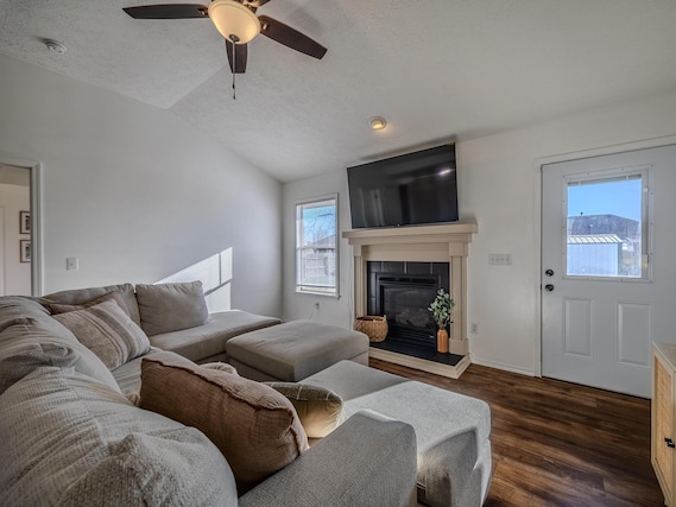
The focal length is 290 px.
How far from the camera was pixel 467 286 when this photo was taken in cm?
296

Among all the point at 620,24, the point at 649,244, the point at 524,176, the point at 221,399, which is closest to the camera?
the point at 221,399

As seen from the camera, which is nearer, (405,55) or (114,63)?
(405,55)

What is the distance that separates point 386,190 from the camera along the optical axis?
3.39m

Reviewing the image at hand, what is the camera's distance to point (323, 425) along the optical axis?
3.25 feet

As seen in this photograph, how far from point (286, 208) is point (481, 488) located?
4078 millimetres

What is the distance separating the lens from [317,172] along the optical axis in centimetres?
415

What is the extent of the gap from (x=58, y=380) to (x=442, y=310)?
2884 millimetres

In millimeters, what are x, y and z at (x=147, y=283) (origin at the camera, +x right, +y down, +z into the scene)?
(-2067, 324, 3310)

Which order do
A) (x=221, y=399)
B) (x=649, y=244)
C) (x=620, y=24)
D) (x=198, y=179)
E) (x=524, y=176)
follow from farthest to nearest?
(x=198, y=179)
(x=524, y=176)
(x=649, y=244)
(x=620, y=24)
(x=221, y=399)

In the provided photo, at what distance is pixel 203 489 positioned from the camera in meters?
0.46

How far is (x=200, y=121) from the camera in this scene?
349cm

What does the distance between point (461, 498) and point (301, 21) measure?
2.79m

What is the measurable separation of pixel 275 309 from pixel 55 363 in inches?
149

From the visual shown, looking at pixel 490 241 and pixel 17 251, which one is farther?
pixel 17 251

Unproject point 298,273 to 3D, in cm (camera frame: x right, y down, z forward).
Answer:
(-59, 31, 455)

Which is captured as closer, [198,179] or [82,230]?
[82,230]

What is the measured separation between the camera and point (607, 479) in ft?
4.73

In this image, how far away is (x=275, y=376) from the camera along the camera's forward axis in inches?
80.5

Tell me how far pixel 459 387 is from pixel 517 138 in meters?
2.32

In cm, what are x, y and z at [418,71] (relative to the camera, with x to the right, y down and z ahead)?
(63, -141, 223)

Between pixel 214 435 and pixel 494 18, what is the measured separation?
2.48 meters

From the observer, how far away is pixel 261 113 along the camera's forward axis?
10.2 ft
